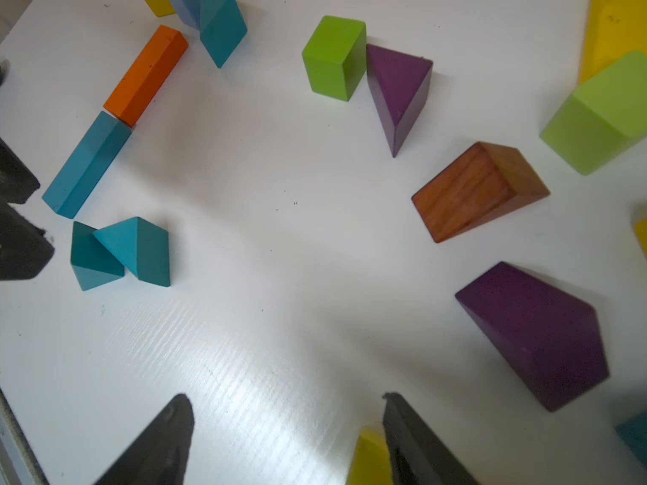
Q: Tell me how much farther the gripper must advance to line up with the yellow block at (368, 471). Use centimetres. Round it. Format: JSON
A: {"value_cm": 1}
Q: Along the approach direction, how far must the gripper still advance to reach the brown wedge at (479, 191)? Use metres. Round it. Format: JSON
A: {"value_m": 0.07}
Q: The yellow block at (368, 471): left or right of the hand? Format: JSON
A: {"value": "right"}
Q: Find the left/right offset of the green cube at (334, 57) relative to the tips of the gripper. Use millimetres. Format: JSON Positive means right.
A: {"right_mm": 30}
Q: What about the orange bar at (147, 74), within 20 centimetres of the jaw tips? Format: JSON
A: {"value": false}
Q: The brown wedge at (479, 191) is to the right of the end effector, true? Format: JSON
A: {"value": true}
